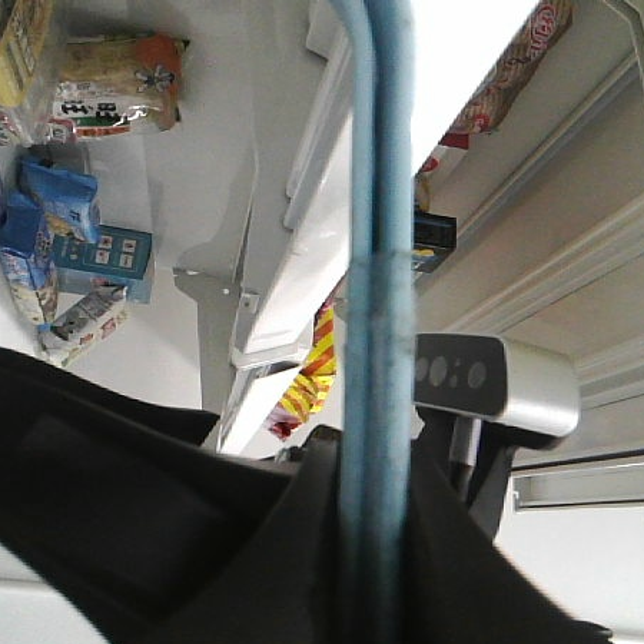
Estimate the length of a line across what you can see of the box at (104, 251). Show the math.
True size ≈ 9.4 cm
Edge pixels: (100, 285), (108, 227)
Size in the image = sqrt((108 - 100)^2 + (285 - 227)^2) = 59 px
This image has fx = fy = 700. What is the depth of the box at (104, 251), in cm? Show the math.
Depth = focal length * true size / size in the image = 700 * 9.4 / 59 = 111.5 cm
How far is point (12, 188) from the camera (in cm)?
85.4
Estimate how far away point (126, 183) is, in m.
0.960
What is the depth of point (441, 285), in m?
1.097
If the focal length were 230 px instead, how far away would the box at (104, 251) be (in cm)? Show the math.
Depth = focal length * true size / size in the image = 230 * 9.4 / 59 = 36.6 cm
